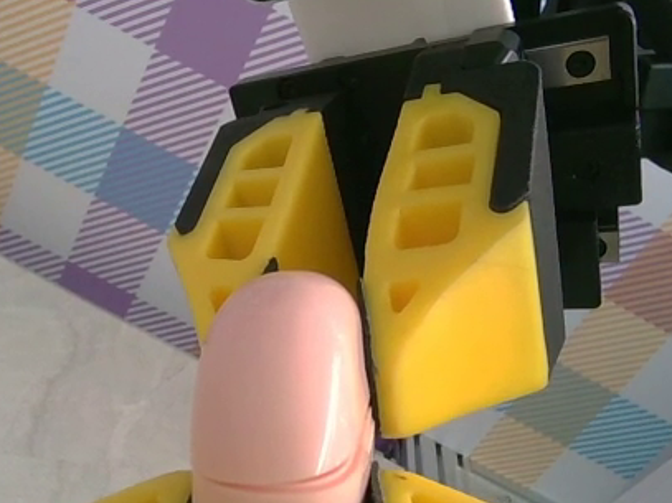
need distance the case @ [276, 427] to the surface at [347, 164]
(A) 3.6 inches
(B) 15.4 inches
(C) 7.4 inches
-> (A) 3.6 inches
need distance the surface at [595, 152] to the surface at [621, 88]
(A) 0.6 inches
(B) 1.1 inches
(C) 2.0 inches
-> (A) 0.6 inches
need distance the surface at [9, 155] to the surface at [4, 86]
(A) 1.8 inches
(B) 2.9 inches
(C) 1.1 inches
(D) 4.8 inches
-> (B) 2.9 inches
need distance the surface at [393, 394] to the surface at [55, 137]
(A) 26.5 inches
(B) 15.1 inches
(C) 8.6 inches
(D) 46.5 inches
-> (A) 26.5 inches
Please tell me whether the case @ [276, 427] or the surface at [9, 155] is farther from the camera.
(A) the case @ [276, 427]
(B) the surface at [9, 155]
-> (B) the surface at [9, 155]
Distance of the surface at [4, 86] from the lens?
(A) 25.9 inches
(B) 42.2 inches
(C) 68.7 inches
-> (A) 25.9 inches
